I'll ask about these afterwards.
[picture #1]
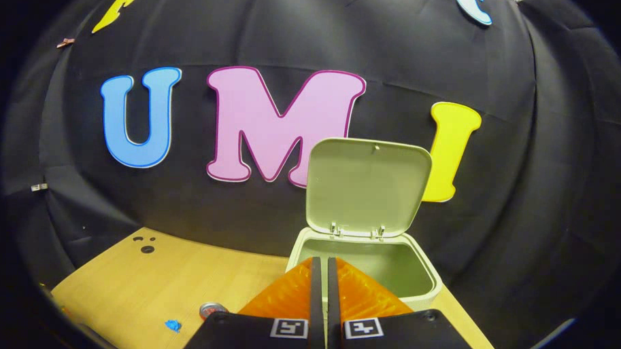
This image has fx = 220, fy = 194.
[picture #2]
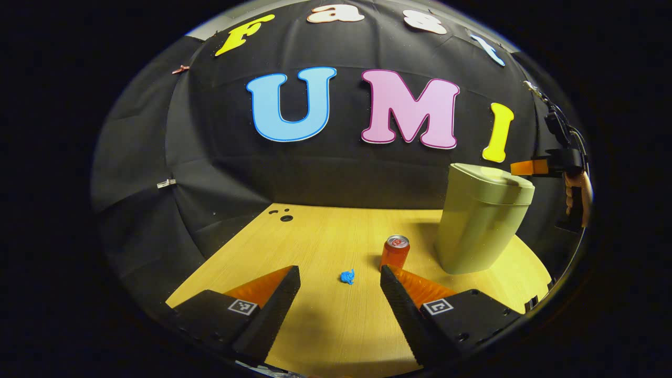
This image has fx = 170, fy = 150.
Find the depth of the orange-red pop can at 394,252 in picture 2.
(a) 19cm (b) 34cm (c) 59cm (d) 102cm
(b)
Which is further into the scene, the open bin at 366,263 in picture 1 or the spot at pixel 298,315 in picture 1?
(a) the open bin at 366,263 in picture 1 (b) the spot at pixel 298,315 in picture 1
(a)
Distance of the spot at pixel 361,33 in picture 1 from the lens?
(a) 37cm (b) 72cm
(a)
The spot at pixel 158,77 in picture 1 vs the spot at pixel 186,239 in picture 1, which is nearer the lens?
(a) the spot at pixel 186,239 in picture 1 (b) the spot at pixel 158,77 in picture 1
(b)
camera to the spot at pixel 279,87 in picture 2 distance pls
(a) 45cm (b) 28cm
(a)
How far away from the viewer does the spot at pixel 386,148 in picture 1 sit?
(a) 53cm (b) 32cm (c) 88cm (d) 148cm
(b)
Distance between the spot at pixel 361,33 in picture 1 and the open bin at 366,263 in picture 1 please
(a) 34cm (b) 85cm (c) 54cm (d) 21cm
(c)
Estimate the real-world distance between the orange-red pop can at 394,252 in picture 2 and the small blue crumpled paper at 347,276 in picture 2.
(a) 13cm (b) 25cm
(a)
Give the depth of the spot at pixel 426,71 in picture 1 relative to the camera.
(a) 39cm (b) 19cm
(a)
